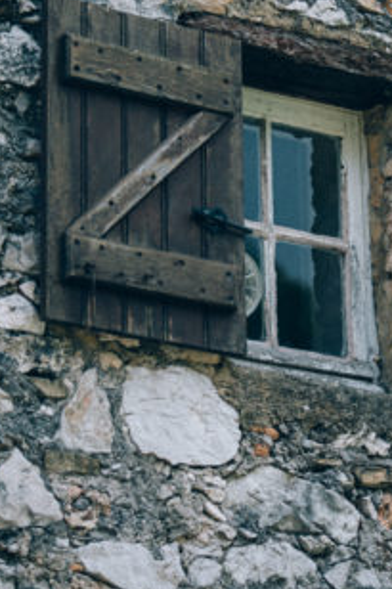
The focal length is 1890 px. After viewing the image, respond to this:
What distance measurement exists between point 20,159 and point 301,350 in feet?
4.08

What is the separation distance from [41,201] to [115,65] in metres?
0.52

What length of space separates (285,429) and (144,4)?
1.47 metres

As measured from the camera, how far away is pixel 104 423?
5.74 meters

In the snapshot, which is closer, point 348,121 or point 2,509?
point 2,509

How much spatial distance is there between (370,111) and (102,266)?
1.56 meters

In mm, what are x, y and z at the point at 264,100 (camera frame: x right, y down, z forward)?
(245, -690, 6710)

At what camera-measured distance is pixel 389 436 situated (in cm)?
623

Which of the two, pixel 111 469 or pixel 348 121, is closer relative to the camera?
pixel 111 469

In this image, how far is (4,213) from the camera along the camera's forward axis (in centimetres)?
579

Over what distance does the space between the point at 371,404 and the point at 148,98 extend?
1.24 m

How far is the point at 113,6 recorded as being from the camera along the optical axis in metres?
6.19

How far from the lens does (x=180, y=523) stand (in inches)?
227

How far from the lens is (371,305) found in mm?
6642

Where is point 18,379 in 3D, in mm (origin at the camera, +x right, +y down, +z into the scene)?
(-527, 252, 5655)

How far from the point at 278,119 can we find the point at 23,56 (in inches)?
45.1

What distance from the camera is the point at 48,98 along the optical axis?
586 cm

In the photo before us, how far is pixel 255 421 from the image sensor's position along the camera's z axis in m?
6.01

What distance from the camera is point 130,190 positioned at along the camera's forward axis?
5888mm

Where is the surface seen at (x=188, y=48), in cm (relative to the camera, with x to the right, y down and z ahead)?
(-3, -81, 618)
